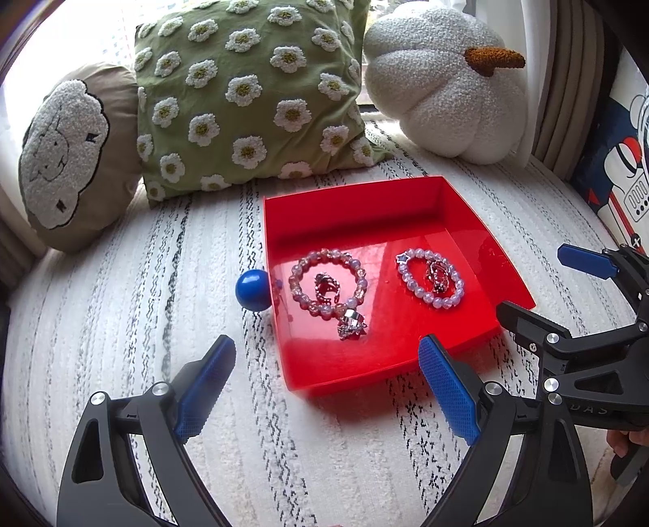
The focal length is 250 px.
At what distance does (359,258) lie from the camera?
247 mm

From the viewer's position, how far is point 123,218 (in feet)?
1.079

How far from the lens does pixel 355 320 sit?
0.633ft

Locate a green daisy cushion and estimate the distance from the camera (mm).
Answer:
(247, 93), 241 mm

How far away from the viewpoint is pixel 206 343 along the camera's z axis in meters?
0.201

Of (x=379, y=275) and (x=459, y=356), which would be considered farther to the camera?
(x=379, y=275)

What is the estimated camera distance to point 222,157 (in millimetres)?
285

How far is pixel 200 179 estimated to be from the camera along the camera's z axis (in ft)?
0.986

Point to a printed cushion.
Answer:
(616, 170)

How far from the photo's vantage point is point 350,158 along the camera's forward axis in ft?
1.083

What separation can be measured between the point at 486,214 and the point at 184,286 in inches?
15.36

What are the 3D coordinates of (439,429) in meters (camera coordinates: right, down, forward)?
(0.090, 0.124, 0.148)

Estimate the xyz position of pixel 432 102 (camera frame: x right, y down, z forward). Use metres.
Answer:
(0.163, -0.251, 0.287)

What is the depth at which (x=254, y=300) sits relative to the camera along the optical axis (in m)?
0.183

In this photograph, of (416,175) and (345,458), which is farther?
(416,175)

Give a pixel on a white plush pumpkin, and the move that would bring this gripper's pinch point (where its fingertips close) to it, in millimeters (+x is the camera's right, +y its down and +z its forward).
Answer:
[441, 81], offset (177, -316, 131)

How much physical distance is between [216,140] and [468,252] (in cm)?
33.0

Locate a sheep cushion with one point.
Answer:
[68, 150]

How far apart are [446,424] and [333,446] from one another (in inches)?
3.52

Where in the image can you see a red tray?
(357,202)

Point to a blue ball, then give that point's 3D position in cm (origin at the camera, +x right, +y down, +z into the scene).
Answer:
(252, 290), at (-5.3, 1.6, 18.2)

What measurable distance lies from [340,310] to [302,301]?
3.4cm

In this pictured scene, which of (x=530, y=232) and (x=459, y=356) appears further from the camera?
(x=530, y=232)
